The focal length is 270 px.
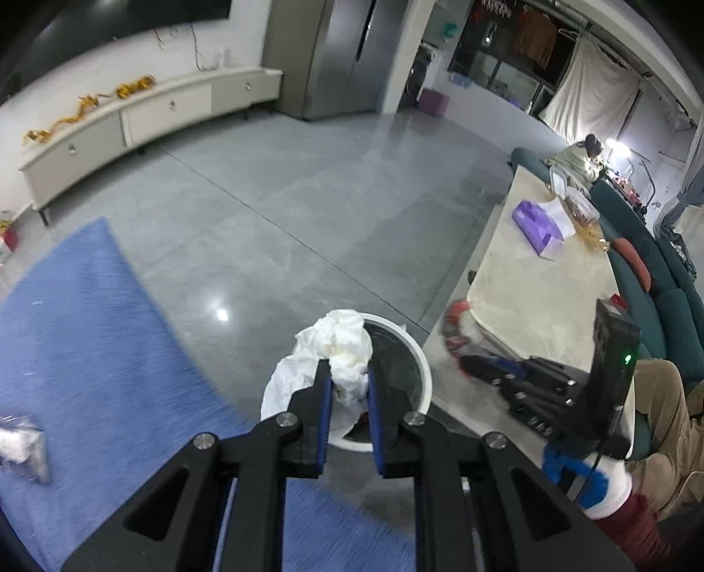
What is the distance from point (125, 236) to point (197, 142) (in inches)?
33.71

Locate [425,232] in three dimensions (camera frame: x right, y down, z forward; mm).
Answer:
(345, -289, 1144)

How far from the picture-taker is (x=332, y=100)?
1659mm

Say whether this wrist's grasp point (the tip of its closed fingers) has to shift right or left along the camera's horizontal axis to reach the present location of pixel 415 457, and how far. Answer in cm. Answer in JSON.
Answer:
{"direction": "right", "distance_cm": 2.0}

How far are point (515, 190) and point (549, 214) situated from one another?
314mm

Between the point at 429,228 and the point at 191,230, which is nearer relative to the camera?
the point at 191,230

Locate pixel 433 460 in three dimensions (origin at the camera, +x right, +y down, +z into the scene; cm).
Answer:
(2.3, 4.4, 6.1)

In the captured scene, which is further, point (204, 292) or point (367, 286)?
point (367, 286)

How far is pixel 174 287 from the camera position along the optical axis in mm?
716

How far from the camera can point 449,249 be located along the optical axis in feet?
3.642

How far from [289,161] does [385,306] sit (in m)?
0.950

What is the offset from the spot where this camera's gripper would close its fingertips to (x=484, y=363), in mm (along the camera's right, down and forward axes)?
(119, 23, 79)

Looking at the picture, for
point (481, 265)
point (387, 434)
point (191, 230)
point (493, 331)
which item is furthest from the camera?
point (191, 230)

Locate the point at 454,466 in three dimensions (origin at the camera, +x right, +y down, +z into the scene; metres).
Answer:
(0.029, 0.046, 0.059)

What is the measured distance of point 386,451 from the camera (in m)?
0.070

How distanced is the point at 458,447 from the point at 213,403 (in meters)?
0.173

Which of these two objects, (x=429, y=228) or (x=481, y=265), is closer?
(x=481, y=265)

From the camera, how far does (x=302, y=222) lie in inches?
39.25

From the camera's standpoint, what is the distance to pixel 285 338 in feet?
2.346

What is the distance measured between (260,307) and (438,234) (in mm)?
840

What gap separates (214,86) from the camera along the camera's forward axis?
111.9 cm

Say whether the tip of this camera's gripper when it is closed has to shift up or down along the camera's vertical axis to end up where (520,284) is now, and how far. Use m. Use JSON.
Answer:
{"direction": "up", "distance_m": 0.059}

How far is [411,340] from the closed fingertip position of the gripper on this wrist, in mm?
377

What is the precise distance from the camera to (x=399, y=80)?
1.972 meters

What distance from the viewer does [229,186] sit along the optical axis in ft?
3.453

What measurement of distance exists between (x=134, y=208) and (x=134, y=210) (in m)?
0.014

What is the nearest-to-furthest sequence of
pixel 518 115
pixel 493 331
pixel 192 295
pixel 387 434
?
pixel 387 434, pixel 493 331, pixel 192 295, pixel 518 115
